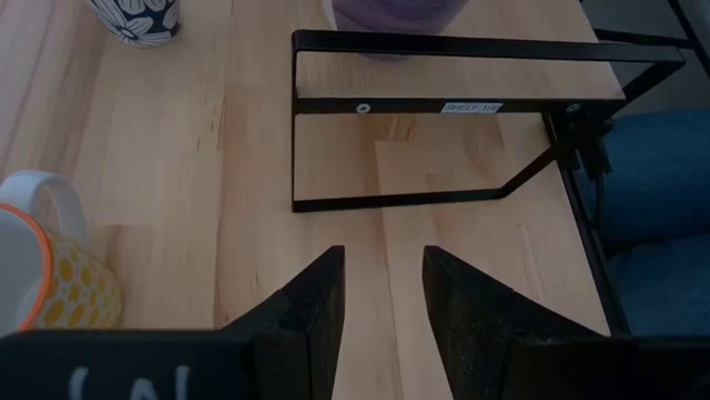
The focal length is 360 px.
(1) Scanning the camera image from right to left, does the yellow-patterned mug at pixel [60, 292] show up later than the gripper?
Solution: Yes
(2) Of the statements the blue floral mug at pixel [141, 21] is nearer or the yellow-patterned mug at pixel [60, 292] is nearer, regarding closeness to the lens, which one holds?
Solution: The yellow-patterned mug is nearer
